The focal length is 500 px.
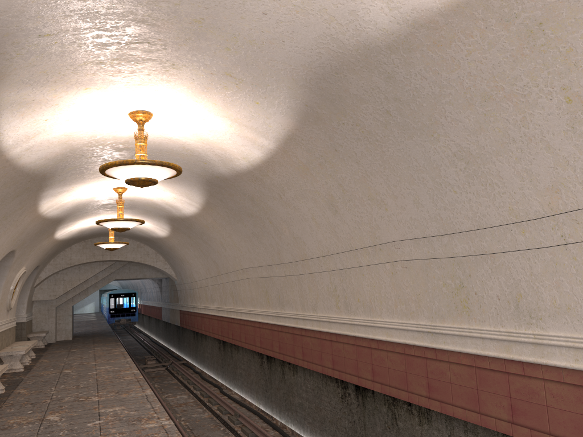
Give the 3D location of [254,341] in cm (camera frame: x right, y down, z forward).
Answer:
(-85, 280, 1154)

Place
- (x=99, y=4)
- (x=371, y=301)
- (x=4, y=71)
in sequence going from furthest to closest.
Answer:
(x=371, y=301) > (x=4, y=71) > (x=99, y=4)

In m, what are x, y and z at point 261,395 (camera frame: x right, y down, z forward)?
(-0.69, 4.01, 11.41)

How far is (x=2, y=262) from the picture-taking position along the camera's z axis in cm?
1194

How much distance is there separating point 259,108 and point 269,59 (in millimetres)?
1082

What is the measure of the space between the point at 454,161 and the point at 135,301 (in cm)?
3606

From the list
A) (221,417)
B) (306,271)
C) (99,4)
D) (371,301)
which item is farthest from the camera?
(221,417)

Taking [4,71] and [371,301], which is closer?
[4,71]

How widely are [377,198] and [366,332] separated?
205 centimetres

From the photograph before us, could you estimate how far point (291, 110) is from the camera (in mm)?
5561

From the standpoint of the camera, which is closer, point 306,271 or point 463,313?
point 463,313

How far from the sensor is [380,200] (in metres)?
5.76

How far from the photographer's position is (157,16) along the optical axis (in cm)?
420

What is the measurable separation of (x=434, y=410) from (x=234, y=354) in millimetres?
8589

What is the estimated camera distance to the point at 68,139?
6.82 meters

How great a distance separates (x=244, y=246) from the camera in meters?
10.9

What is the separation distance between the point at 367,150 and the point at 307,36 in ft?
4.97

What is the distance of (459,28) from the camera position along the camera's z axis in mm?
3499

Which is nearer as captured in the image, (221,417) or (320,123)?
(320,123)

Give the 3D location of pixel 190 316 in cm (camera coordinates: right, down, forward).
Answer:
(-378, 365, 1889)

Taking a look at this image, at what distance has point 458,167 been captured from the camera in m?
4.49

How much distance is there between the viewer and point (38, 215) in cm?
1050

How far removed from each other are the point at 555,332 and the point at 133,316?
120ft
